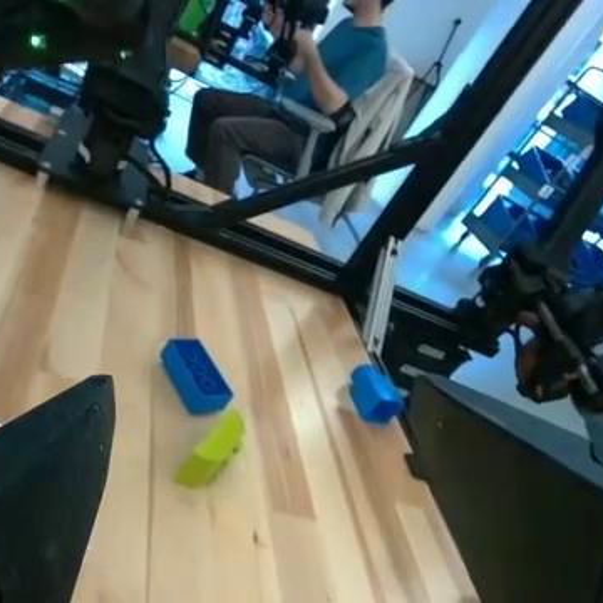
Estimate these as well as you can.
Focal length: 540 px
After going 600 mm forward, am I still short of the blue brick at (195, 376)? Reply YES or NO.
NO
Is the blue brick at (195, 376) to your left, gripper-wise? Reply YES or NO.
YES
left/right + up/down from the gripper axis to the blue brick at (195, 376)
left by 34 mm and down by 145 mm
